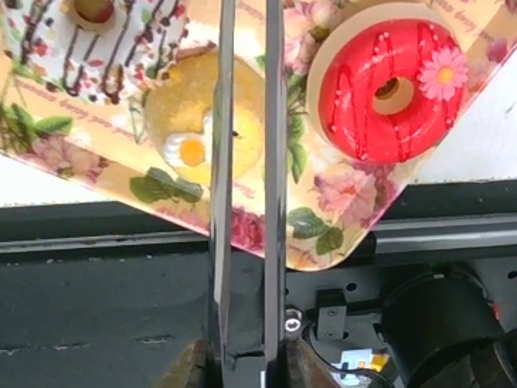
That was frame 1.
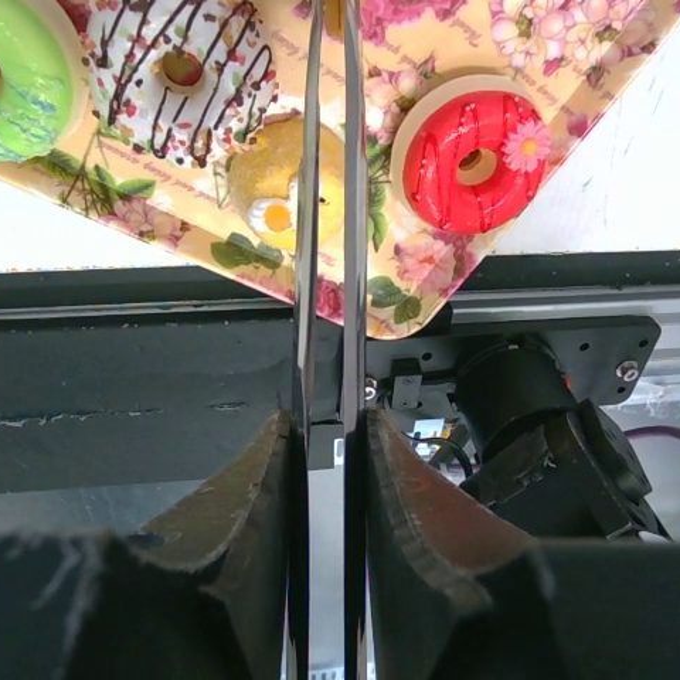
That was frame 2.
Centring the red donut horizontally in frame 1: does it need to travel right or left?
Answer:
Left
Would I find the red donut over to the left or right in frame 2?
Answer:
Right
